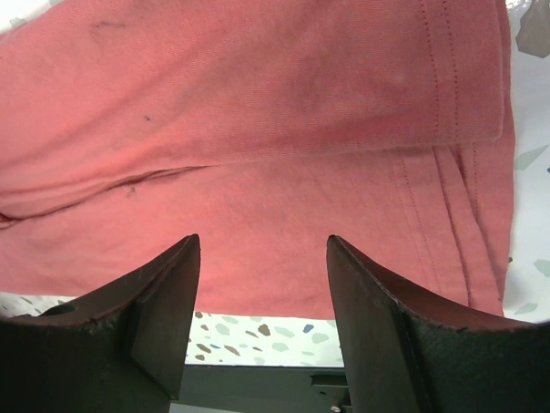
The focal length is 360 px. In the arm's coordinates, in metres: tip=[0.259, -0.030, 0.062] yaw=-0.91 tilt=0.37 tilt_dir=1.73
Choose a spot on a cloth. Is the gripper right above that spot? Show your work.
Cloth: at (265, 116)
Going straight down, the gripper lands at: (297, 169)
Offset right in the image: about -0.017 m
Offset up in the image: about 0.029 m
Image right, in the arm's axes = (cos(yaw), sin(yaw)) = (cos(-0.91), sin(-0.91)) = (0.614, -0.790)
Image up, in the arm's axes = (-sin(yaw), cos(yaw)) = (0.790, 0.614)
Move = offset right * image right + offset up * image up = -0.017 * (0.614, -0.790) + 0.029 * (0.790, 0.614) = (0.012, 0.031) m
Goal = tip + move = (0.259, -0.030) + (0.012, 0.031) = (0.271, 0.001) m
Distance to move = sqrt(0.012^2 + 0.031^2) = 0.033 m
Lined up (within 0.02 m)? 0.033 >= 0.02, so no
